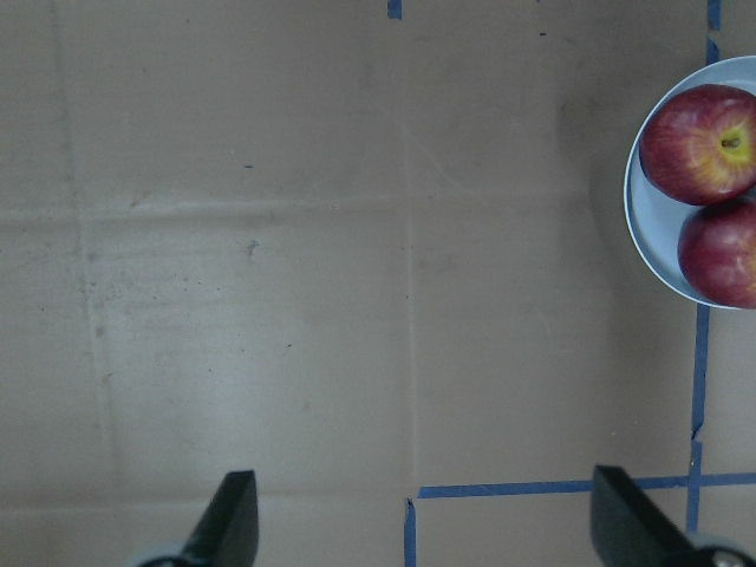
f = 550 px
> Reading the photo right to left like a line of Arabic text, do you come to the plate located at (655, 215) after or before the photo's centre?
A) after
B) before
B) before
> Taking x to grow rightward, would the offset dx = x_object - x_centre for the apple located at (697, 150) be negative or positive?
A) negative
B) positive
B) positive
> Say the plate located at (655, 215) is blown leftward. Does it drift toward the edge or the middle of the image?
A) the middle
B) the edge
A) the middle
